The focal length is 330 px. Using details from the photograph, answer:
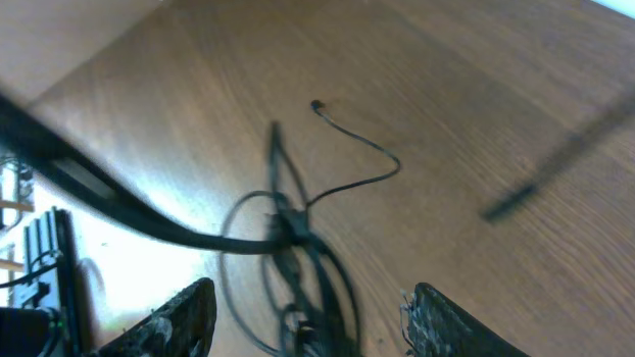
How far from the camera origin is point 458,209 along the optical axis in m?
0.335

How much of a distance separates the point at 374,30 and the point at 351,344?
0.412m

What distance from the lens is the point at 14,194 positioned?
57.7 cm

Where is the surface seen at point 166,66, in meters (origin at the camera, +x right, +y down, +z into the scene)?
(-0.277, -0.206, 0.604)

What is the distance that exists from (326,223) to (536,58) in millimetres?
309

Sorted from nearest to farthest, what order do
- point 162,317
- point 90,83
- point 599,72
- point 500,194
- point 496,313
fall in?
point 162,317 < point 496,313 < point 500,194 < point 599,72 < point 90,83

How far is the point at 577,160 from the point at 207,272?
41.1 cm

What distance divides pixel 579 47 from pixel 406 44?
7.62 inches

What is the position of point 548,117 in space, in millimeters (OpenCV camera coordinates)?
(243, -64, 347)

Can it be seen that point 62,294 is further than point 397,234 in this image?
Yes

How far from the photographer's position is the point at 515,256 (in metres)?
0.301

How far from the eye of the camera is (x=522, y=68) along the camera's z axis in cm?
38.1

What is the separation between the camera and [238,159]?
0.454 metres

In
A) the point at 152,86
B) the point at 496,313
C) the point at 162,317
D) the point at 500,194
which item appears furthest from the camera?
the point at 152,86

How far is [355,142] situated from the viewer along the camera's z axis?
408mm

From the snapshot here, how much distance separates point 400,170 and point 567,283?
180mm

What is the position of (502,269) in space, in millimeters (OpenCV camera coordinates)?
(168, 83, 300)

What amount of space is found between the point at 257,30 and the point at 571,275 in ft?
1.791

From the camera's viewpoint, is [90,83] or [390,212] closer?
[390,212]

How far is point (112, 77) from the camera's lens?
648mm

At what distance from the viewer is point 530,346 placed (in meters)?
0.270

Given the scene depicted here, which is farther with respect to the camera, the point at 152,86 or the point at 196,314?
the point at 152,86

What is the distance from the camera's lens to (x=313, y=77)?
0.477 meters
